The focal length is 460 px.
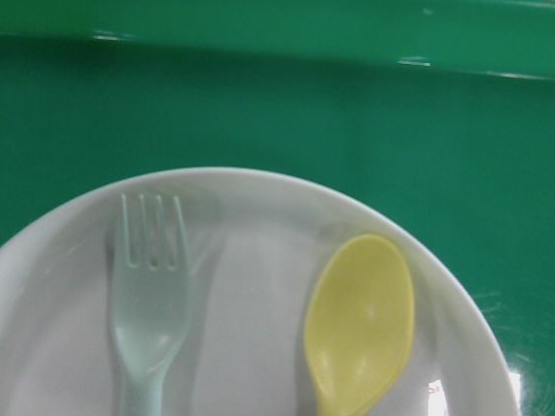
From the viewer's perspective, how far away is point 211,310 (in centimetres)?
15.2

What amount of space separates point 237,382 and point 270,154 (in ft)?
0.25

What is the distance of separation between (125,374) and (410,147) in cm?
11.9

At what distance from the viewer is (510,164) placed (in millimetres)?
155

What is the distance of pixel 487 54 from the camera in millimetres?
147

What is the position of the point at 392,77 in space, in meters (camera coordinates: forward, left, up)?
(0.154, -0.039, 0.044)

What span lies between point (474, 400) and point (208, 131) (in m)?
0.12

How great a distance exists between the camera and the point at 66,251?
0.15 m

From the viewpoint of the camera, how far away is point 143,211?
0.482 ft

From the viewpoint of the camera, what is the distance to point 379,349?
145 millimetres

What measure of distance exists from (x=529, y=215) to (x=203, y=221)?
110mm

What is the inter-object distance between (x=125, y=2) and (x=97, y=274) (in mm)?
85

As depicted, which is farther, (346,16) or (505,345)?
(505,345)

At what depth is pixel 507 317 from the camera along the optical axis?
0.517 feet

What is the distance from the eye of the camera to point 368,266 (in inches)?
5.75

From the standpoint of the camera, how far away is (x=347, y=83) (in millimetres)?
154

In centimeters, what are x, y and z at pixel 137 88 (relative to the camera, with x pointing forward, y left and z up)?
(15.5, 4.7, 4.0)

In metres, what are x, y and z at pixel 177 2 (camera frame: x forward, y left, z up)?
(0.135, 0.029, 0.060)
